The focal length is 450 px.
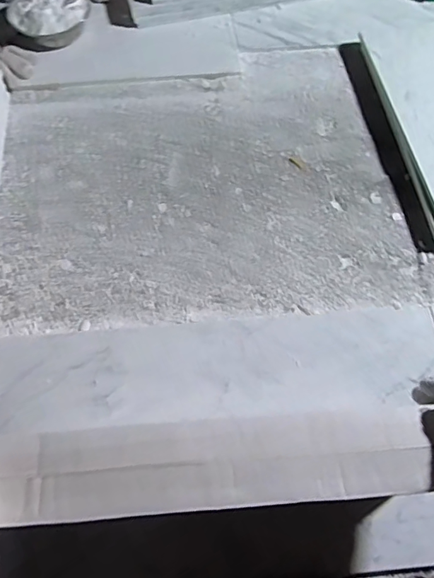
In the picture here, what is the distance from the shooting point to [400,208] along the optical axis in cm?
72.6

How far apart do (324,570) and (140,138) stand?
0.676m

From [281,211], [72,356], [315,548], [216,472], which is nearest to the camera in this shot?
[216,472]

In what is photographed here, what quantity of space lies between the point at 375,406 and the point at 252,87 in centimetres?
60.3

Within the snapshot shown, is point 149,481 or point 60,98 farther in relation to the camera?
point 60,98

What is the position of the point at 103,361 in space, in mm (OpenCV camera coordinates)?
(-154, 97, 615)

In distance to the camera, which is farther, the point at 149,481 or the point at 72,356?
the point at 72,356

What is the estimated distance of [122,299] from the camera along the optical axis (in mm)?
655

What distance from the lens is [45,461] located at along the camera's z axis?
1.337 ft

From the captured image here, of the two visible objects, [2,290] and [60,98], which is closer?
[2,290]

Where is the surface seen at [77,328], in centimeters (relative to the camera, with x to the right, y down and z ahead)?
(-19.6, 5.5, 63.5)

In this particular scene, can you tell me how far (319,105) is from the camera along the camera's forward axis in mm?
814

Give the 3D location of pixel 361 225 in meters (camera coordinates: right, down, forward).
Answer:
(0.230, -0.101, 0.713)

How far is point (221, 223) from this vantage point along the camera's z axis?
709 millimetres

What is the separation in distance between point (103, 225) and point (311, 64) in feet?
1.700

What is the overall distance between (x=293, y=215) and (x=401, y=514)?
0.430m

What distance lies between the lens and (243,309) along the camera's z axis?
0.650 meters

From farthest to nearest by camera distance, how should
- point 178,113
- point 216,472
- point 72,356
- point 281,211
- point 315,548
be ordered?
point 178,113 > point 281,211 > point 72,356 > point 315,548 > point 216,472

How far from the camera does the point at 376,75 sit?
813 millimetres

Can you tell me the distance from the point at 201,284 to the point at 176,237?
0.297 feet

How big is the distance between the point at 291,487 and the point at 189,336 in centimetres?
27.0

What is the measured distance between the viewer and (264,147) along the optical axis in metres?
0.771

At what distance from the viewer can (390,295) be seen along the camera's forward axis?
66.4 centimetres
